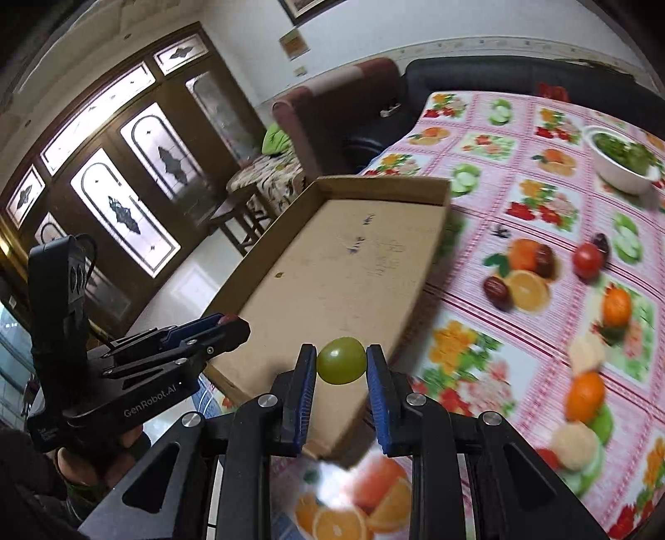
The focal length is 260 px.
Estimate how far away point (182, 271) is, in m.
2.51
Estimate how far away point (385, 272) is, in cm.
25.2
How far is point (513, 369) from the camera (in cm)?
15.2
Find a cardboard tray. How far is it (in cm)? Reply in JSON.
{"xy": [343, 263], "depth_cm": 28.0}
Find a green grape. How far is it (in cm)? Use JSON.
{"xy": [343, 359], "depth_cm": 11.0}
